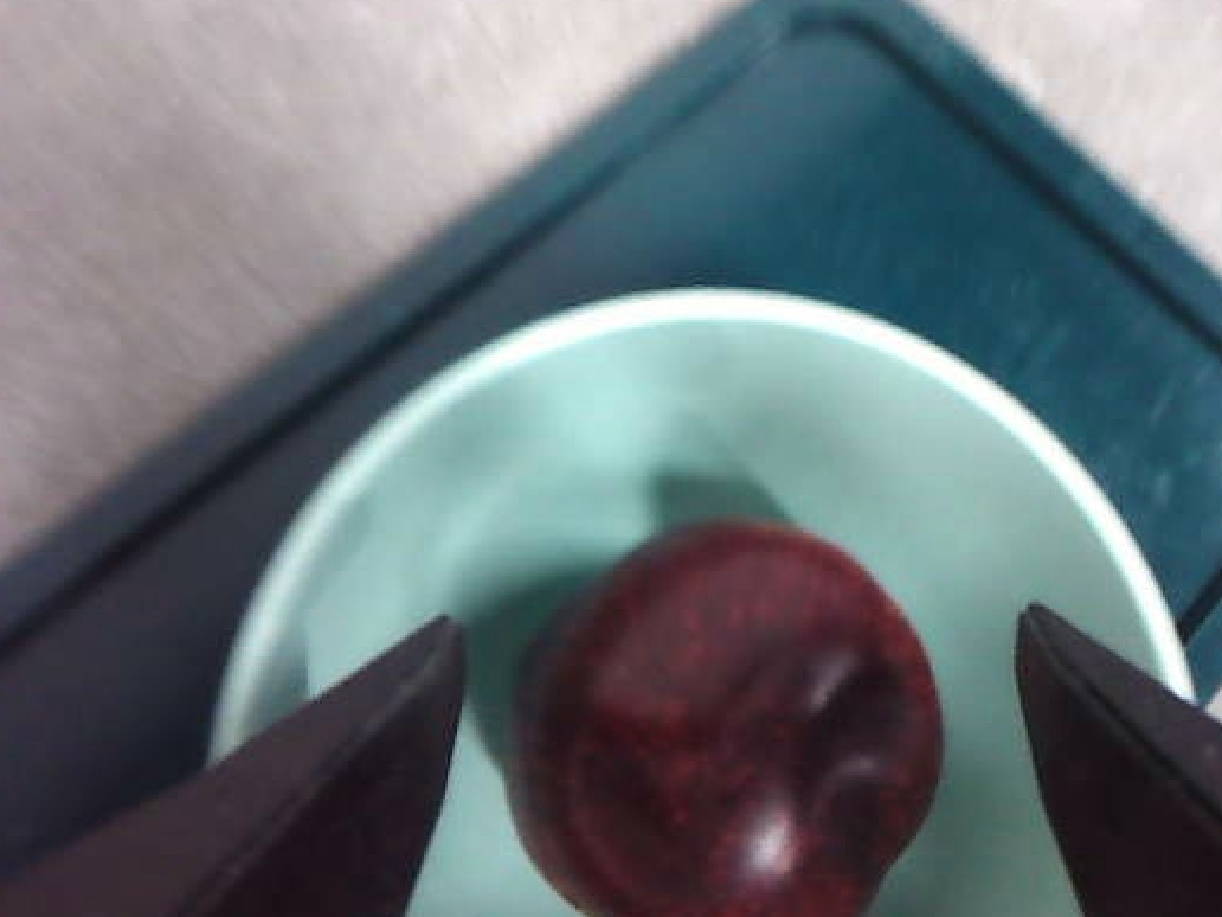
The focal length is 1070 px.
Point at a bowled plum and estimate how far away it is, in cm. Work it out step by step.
Position in the image: (728, 733)
Opposite edges: (515, 733), (941, 733)
Size in the image = 941 - 515 = 426 px
True size ≈ 5.8 cm
Distance from the camera = focal length × true size / size in the image = 1070 × 5.8 / 426 = 14.6 cm
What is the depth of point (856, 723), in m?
0.138
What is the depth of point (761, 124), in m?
0.228
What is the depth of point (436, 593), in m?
0.171
